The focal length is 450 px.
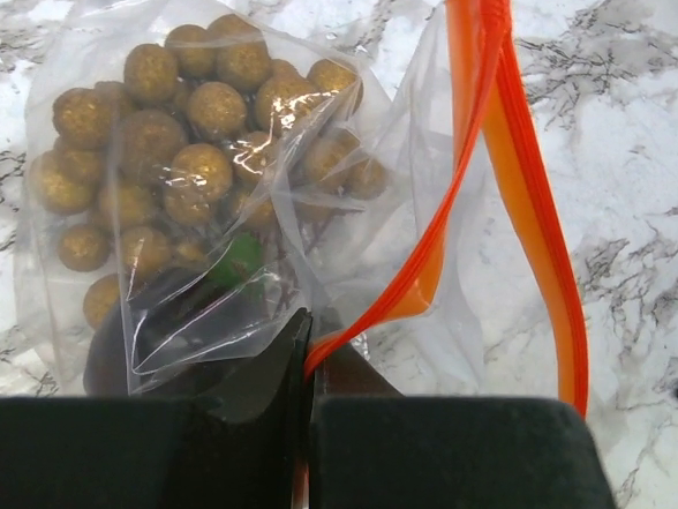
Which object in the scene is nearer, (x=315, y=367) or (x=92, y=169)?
(x=315, y=367)

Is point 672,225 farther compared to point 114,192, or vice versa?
point 672,225

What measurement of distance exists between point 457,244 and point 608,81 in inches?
6.80

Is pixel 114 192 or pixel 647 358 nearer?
pixel 114 192

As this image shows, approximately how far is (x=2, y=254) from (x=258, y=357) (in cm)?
19.2

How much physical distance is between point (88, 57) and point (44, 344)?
15.0cm

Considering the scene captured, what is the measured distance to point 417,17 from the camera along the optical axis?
291 millimetres

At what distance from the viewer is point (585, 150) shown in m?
0.308

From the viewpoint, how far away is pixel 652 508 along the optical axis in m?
0.283

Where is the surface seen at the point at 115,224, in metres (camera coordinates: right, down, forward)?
(-0.094, -0.013, 0.190)

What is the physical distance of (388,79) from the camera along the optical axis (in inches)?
11.04

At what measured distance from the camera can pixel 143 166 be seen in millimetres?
187

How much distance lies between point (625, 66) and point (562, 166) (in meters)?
0.100

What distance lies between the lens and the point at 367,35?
0.281m

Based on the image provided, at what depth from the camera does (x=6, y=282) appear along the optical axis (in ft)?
0.714

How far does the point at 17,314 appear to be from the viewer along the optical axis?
8.52 inches

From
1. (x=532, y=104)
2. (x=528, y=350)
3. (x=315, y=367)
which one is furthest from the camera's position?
(x=532, y=104)

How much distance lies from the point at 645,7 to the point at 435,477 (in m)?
0.428

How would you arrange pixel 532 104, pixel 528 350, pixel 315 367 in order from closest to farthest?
1. pixel 315 367
2. pixel 528 350
3. pixel 532 104

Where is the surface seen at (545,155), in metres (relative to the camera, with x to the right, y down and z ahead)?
(0.137, -0.065, 0.299)

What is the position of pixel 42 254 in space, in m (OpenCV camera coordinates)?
(-0.144, 0.000, 0.216)

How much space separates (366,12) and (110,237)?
20.6 cm

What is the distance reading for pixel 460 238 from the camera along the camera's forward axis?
0.908 feet
